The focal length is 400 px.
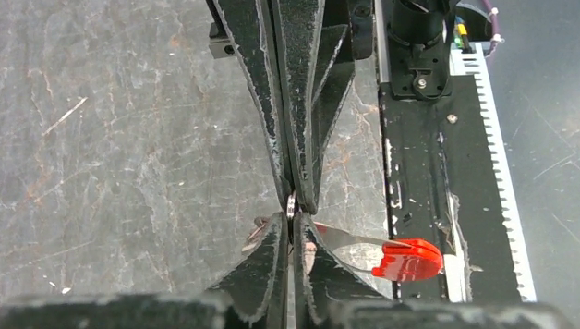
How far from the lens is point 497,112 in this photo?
0.45 metres

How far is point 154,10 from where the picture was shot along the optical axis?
570mm

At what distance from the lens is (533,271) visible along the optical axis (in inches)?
14.73

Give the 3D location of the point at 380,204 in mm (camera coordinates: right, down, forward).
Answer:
(95, 42, 418)

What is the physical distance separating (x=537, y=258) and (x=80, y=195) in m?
0.49

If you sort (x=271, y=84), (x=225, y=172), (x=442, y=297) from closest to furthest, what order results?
(x=271, y=84)
(x=442, y=297)
(x=225, y=172)

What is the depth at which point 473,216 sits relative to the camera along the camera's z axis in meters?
0.40

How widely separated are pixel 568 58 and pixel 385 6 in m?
0.23

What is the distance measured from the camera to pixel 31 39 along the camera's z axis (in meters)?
0.57

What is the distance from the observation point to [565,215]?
0.39m

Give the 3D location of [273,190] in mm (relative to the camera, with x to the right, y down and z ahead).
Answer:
(-17, 29, 435)

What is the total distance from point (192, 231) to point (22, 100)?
11.97 inches

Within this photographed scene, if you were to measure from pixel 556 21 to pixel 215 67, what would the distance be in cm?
43.8

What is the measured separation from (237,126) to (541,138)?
34.2cm

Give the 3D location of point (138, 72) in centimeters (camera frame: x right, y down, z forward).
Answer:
(-19.8, -11.9, 52.4)

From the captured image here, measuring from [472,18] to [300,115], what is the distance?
1.575ft

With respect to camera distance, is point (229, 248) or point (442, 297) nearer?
point (442, 297)

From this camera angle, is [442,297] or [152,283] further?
[152,283]

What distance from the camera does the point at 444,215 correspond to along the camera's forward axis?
0.41 metres

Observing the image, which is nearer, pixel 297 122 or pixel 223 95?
pixel 297 122

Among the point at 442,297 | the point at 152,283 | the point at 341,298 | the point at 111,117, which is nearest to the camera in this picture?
the point at 341,298

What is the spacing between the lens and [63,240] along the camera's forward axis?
431 mm

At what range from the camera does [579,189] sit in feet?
1.32
